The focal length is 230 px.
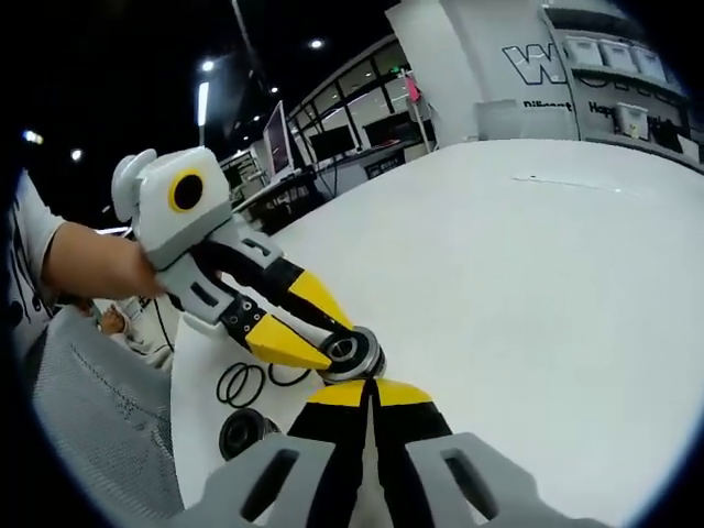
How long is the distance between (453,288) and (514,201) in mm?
182

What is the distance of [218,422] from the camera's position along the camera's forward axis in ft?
0.418

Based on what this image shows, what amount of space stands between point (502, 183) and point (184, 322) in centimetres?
60.2

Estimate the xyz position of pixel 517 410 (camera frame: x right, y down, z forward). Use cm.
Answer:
(7.3, 6.6, 7.7)

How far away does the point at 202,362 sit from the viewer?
0.204 m

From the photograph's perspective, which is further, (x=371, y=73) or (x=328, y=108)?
(x=328, y=108)

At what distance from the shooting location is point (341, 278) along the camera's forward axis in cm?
24.3

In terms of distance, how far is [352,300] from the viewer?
204mm

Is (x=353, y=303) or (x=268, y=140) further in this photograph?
(x=268, y=140)

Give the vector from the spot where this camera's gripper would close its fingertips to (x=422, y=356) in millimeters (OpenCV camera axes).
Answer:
(32, -10, 4)

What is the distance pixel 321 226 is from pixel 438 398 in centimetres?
38.9

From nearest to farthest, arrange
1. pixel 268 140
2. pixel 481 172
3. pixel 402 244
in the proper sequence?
pixel 402 244, pixel 481 172, pixel 268 140

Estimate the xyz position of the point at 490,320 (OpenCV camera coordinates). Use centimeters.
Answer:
(8.1, 3.2, 13.0)

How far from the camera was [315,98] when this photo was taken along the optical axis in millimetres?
3606

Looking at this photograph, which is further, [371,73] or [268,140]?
[371,73]

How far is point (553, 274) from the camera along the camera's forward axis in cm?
13.2

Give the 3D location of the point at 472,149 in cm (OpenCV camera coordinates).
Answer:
(38.2, -42.3, 67.0)

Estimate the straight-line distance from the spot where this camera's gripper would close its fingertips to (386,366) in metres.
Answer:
0.013

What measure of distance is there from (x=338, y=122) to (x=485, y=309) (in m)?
4.522

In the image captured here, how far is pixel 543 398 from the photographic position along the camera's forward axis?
74mm

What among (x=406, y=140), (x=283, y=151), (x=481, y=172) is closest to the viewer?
(x=481, y=172)

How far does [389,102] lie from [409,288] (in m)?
3.763

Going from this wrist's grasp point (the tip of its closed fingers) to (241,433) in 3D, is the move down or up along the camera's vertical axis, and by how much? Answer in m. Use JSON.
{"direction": "down", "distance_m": 0.032}

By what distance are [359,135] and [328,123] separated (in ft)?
2.712

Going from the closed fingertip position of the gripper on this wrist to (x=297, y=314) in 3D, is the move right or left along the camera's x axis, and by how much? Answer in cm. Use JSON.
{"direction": "left", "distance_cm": 4.7}

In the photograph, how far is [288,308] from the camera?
14.9cm

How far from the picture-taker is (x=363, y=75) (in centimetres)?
279.8
